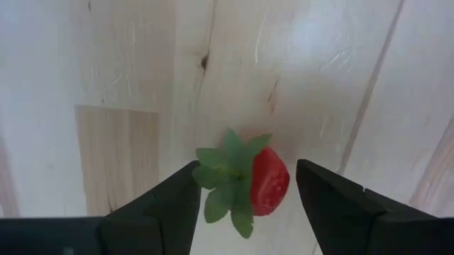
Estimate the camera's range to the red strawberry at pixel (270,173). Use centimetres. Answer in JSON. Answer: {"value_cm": 9.5}
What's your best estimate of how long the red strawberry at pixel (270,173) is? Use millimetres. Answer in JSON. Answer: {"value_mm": 27}
